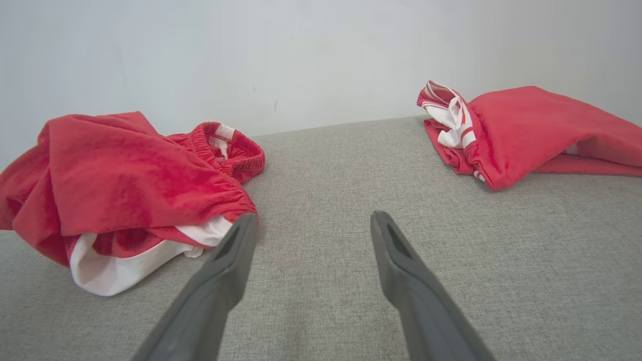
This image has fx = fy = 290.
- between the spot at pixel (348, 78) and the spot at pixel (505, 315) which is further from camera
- The spot at pixel (348, 78), I'd say.
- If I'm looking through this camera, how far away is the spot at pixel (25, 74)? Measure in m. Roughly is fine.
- Looks like 0.57 metres.
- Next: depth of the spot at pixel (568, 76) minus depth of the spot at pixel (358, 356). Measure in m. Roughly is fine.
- Approximately 0.38 metres.
